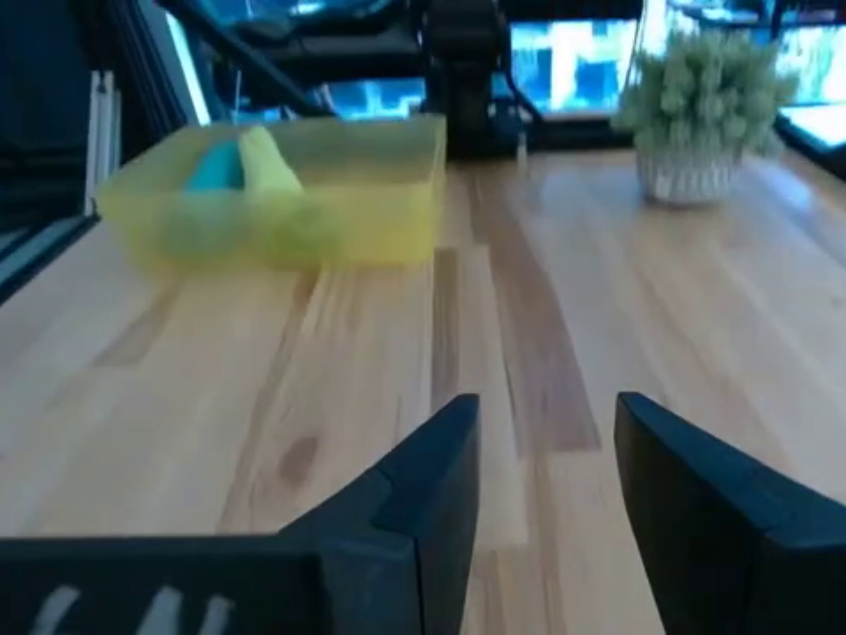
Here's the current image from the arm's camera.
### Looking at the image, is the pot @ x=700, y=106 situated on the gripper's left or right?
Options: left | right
right

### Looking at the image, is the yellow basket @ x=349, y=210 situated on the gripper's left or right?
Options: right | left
left

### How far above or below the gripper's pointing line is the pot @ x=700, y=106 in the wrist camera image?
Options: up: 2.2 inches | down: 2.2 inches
up: 2.2 inches

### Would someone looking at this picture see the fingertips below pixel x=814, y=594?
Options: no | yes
no

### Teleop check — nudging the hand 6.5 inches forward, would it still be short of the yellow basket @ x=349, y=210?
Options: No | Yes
Yes

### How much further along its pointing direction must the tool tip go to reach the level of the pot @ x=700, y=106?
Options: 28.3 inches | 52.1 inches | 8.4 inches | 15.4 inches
15.4 inches

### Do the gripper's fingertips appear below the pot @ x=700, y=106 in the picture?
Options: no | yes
yes

